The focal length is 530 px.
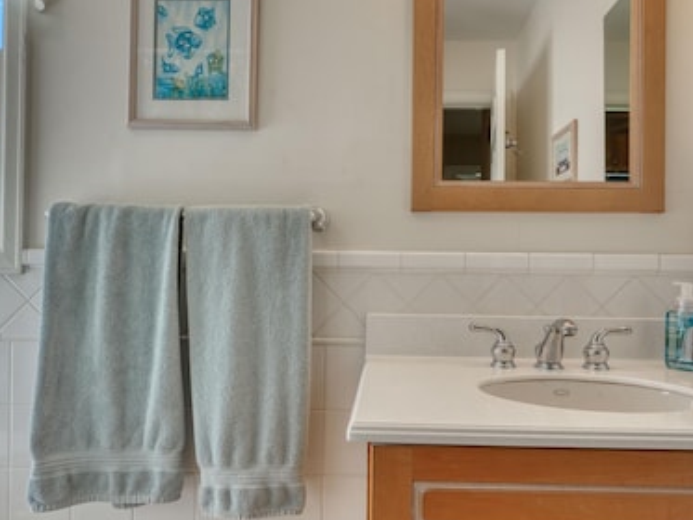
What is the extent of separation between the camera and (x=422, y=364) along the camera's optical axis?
44.4 inches

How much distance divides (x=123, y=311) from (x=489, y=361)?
806mm

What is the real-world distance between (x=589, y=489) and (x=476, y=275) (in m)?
0.60

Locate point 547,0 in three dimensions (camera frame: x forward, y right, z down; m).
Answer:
(1.18, 0.45, -0.58)

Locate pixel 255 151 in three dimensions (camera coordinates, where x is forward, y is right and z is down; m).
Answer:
(1.25, -0.21, -0.25)

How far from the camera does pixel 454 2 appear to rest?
1.20 m

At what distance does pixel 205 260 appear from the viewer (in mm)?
1159

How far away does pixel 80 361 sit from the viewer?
1173mm

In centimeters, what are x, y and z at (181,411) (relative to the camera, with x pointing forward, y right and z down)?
(113, -35, 32)

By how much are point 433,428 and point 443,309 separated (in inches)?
21.6

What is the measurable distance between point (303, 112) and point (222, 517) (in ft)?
2.94

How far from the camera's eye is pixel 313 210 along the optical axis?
1184 millimetres

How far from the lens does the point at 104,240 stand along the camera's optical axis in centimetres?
117

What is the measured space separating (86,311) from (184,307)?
21 centimetres

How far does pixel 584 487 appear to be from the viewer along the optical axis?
652 millimetres

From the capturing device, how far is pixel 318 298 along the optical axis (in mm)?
1225

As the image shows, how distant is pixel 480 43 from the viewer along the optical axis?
1.19 metres

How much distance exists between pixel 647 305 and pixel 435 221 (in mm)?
515
